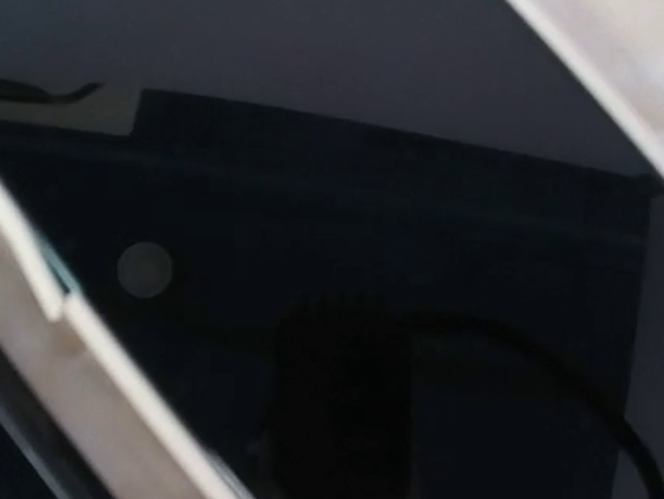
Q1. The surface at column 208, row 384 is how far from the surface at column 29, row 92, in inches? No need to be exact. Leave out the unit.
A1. 2

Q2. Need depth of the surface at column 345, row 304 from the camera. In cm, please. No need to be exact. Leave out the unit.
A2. 10

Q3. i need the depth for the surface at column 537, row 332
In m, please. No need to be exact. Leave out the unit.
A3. 0.10

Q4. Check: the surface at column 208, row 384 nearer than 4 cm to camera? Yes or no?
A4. no

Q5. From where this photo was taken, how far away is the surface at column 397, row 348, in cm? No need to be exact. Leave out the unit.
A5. 10

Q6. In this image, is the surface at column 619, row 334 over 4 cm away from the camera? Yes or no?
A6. yes

